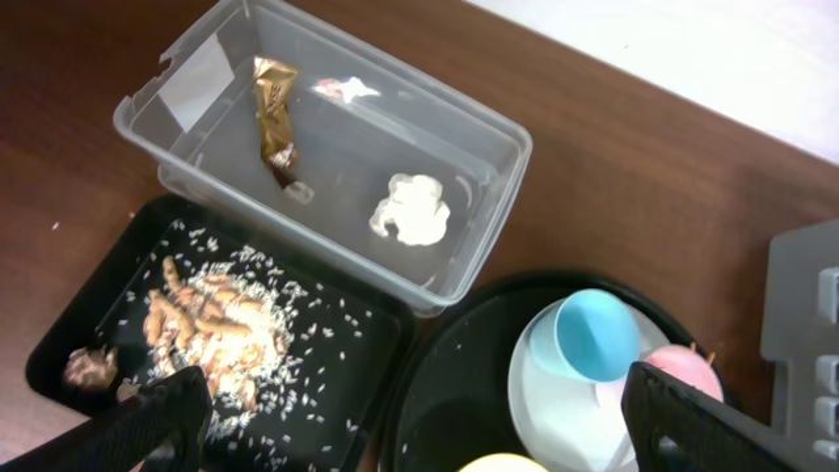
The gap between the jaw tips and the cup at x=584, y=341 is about 32.4 cm.
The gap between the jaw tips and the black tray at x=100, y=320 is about 40.3 cm.
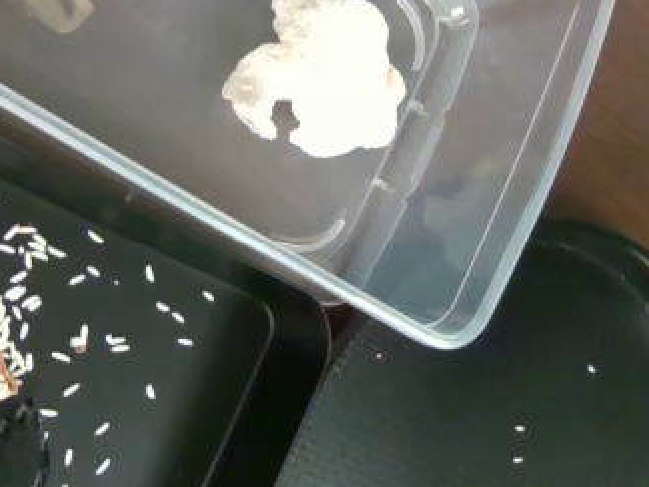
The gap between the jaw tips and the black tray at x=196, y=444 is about 21.8 cm.
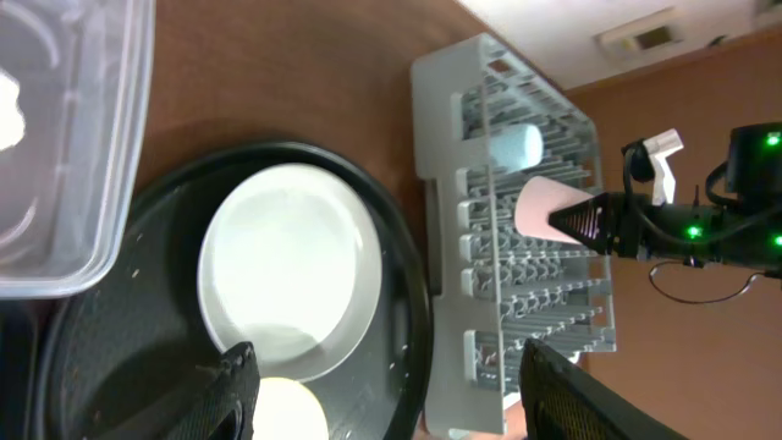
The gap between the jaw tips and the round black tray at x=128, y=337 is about 24.6 cm.
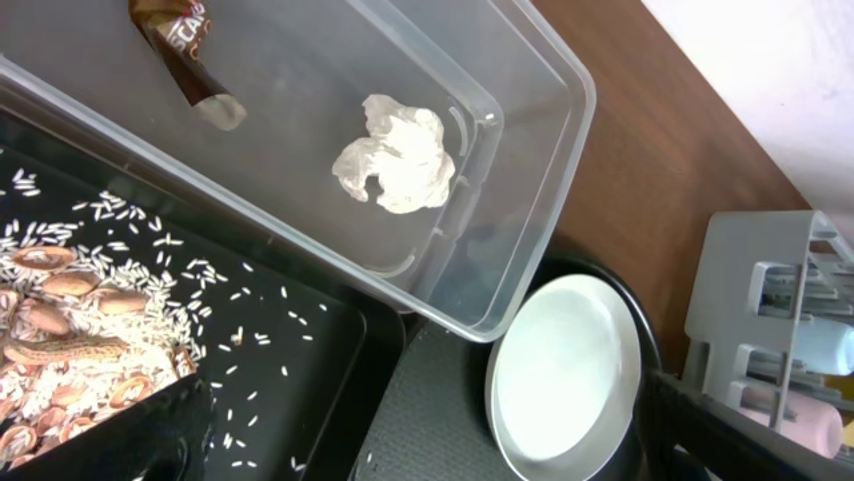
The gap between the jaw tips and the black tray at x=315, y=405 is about 21.8 cm.
